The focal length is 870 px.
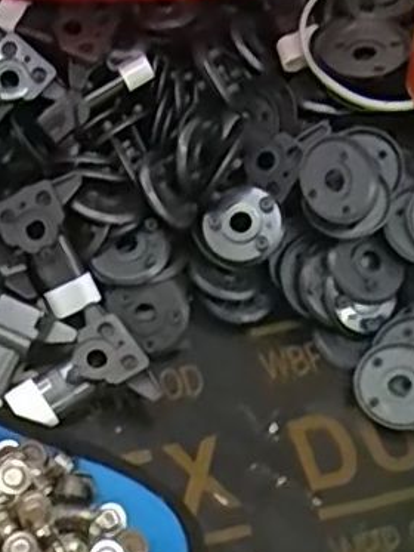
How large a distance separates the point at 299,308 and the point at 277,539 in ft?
0.385

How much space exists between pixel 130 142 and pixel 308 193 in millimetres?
93

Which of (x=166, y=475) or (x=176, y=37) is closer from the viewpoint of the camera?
(x=166, y=475)

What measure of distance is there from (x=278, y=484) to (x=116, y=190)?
16.3cm

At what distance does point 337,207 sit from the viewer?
1.445ft

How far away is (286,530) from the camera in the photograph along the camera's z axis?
404mm

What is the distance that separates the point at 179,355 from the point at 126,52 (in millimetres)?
168

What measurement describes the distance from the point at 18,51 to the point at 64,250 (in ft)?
0.366

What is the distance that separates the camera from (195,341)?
45.0 centimetres

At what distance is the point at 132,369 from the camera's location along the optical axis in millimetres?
408

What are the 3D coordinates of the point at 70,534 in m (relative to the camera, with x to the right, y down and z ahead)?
(-0.059, 0.112, 0.369)

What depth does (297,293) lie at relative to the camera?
1.498 feet

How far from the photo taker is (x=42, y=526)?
367 mm

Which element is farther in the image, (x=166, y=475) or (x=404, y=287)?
(x=404, y=287)

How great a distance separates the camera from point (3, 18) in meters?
0.463

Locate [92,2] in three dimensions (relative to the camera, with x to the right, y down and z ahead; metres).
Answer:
(-0.061, -0.145, 0.463)

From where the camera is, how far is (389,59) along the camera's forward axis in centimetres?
45.3

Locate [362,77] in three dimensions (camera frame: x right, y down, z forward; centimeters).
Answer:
(7.7, -9.9, 45.2)

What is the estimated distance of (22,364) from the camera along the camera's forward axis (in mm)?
416

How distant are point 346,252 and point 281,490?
0.405 ft
